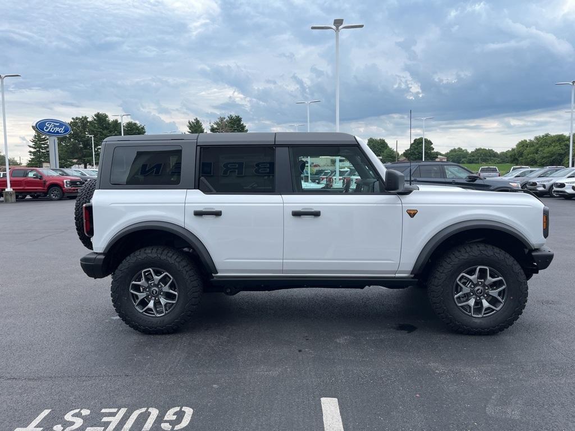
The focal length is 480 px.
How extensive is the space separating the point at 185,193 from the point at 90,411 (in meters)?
2.04

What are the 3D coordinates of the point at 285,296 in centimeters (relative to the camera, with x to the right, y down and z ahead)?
(-2, 102, 600)

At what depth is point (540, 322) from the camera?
4828 mm

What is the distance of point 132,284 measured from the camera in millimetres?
4555

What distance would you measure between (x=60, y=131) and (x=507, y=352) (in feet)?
120

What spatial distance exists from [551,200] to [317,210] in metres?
21.1

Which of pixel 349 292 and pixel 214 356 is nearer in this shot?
pixel 214 356

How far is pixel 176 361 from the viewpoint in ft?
13.1

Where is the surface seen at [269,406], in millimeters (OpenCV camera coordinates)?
(-120, 1292, 3221)

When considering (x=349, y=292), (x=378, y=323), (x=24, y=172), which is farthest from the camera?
(x=24, y=172)

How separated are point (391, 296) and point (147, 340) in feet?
9.78

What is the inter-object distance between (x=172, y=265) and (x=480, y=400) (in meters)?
2.81

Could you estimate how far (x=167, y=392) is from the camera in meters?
3.43

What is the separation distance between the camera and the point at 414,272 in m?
4.45

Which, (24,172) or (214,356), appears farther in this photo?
(24,172)

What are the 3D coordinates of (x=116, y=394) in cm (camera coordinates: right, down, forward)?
(-123, 128, 341)

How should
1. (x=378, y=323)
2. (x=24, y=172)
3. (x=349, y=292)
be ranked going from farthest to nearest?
(x=24, y=172) → (x=349, y=292) → (x=378, y=323)

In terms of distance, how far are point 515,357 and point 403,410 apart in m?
1.44

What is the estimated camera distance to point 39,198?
27859 millimetres

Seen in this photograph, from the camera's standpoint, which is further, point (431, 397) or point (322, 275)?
point (322, 275)

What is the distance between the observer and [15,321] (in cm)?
510

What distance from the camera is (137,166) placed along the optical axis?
4.58 meters

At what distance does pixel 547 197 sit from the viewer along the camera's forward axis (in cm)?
2414
